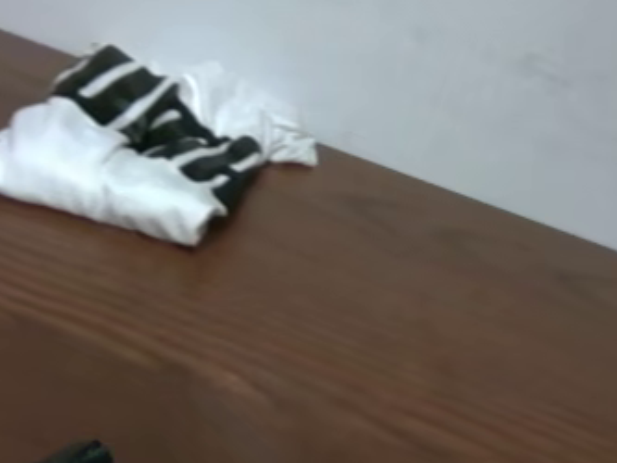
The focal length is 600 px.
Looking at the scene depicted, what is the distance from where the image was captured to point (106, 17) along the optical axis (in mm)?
612

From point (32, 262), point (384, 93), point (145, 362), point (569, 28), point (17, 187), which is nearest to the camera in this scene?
point (145, 362)

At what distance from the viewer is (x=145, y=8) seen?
23.60 inches

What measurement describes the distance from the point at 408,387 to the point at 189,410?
0.413 ft

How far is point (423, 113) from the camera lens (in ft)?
1.909

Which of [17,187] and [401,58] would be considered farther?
[401,58]

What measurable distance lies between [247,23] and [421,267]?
288mm

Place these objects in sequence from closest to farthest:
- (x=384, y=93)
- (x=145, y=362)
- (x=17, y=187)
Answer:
(x=145, y=362) < (x=17, y=187) < (x=384, y=93)

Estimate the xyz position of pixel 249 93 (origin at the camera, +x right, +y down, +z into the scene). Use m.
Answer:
(-0.051, -0.126, 0.573)

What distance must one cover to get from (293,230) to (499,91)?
0.249 meters

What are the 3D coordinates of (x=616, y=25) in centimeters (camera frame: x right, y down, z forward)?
(27.2, -18.4, 50.5)

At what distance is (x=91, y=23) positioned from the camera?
61.8cm

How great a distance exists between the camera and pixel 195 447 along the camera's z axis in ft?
0.933

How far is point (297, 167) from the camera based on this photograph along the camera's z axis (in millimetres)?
558

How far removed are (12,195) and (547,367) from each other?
1.210 feet

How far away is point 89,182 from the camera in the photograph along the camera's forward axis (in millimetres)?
401

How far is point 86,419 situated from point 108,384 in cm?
2.3

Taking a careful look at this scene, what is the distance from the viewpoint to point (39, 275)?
35.9 cm

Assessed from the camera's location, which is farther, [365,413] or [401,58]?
[401,58]

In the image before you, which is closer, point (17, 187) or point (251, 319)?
point (251, 319)

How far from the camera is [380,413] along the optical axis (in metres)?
0.326

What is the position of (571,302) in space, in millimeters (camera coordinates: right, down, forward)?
(222, 60, 481)

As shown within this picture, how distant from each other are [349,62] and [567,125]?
0.714ft
